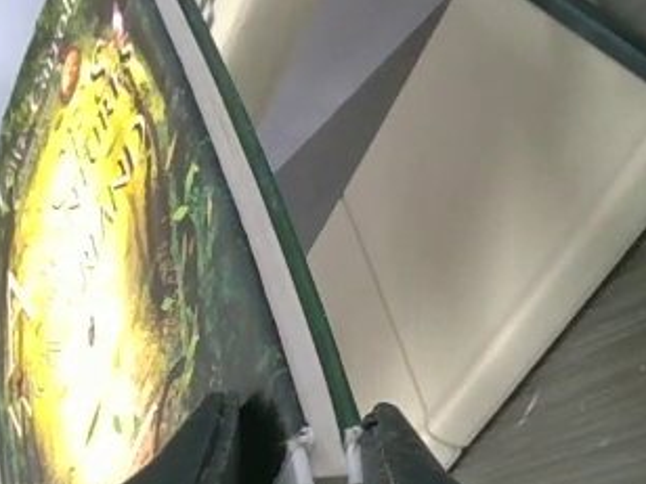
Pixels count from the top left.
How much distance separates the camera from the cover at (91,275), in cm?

approx. 23.0 centimetres

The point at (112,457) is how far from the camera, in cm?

approx. 20.1 centimetres

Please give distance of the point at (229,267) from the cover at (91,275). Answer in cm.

approx. 8.3 centimetres

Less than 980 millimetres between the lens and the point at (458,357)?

yes

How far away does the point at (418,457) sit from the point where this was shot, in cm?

approx. 11.3 centimetres

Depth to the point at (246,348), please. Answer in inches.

approx. 5.8 inches

